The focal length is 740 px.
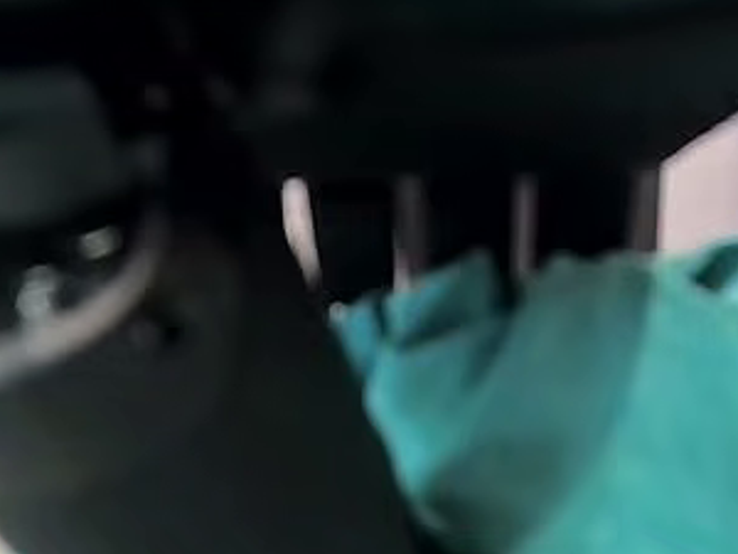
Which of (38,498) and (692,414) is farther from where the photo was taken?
(692,414)

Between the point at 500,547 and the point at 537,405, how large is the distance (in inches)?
0.72

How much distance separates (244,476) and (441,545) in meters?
0.034

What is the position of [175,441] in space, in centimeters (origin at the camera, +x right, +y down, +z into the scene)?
(-1.4, 1.3, 5.7)

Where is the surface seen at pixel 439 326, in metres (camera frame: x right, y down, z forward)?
(0.010, 0.007, 0.104)

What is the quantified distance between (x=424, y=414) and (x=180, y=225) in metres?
0.049

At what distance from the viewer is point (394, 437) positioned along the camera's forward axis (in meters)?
0.096

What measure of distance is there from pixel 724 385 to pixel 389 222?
0.058 meters

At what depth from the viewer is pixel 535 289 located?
0.326 ft

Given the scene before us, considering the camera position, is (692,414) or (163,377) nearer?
(163,377)

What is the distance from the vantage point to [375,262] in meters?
0.128

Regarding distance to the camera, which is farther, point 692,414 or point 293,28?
point 692,414

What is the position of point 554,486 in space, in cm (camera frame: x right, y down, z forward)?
(2.2, 2.5, 8.5)

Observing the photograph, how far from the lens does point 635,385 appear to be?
0.089 metres

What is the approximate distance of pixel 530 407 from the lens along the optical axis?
9.1 centimetres

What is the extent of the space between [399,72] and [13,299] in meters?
0.033

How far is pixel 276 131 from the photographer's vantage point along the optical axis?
0.215 feet

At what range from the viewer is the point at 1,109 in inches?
2.15

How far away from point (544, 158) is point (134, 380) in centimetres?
4.4

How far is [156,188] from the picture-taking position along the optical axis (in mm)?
59

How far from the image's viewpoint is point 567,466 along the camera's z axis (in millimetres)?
86
